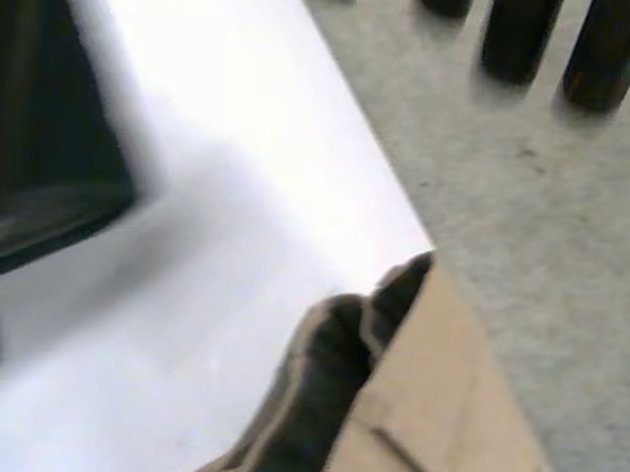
What distance is the spot at (296, 27) from the camera at? 523 mm
What distance is the spot at (455, 198) from the camera at? 592 mm
What distance is the spot at (315, 437) from the camera at? 258 mm
What distance is the spot at (599, 348) from the camera at? 592 mm
